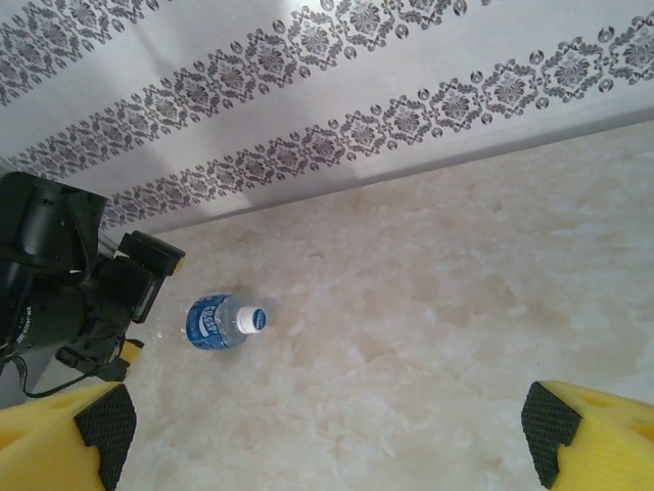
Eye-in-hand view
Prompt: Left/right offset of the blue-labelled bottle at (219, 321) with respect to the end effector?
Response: Just about 12.4 cm to the left.

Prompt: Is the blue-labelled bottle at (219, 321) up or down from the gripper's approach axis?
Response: Move the gripper down.

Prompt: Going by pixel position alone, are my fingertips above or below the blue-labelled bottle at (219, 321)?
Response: In the image, the fingertips are below the blue-labelled bottle at (219, 321).

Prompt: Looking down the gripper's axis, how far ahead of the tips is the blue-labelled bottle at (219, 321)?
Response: Close to 31.4 cm.

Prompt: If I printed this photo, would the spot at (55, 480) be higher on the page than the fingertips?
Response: No.

